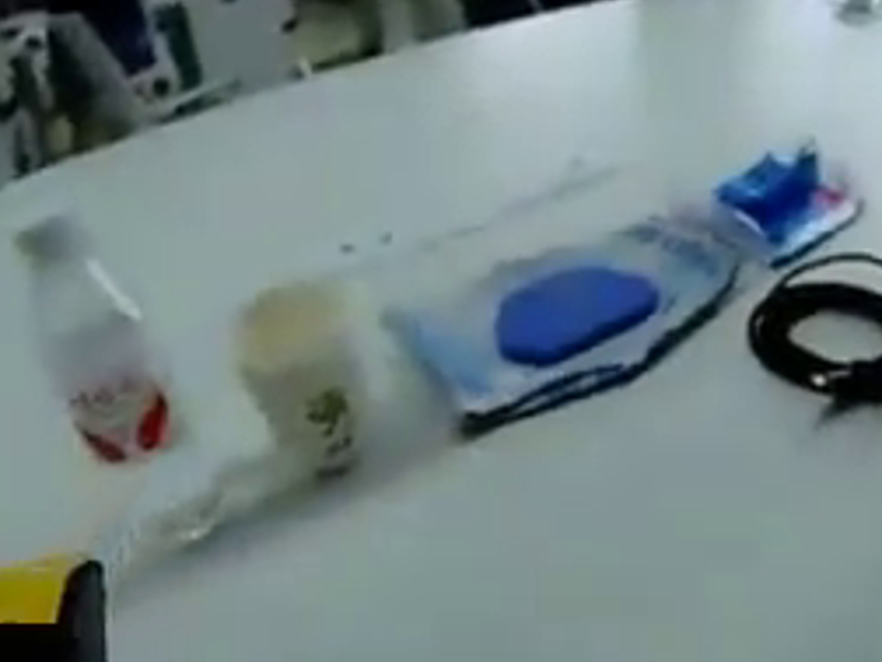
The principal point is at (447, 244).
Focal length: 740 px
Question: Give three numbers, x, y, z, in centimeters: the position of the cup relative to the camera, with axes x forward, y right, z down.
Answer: (34.3, -9.5, 4.1)

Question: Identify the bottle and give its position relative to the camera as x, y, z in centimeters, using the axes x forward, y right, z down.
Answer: (27.3, -16.6, 3.6)

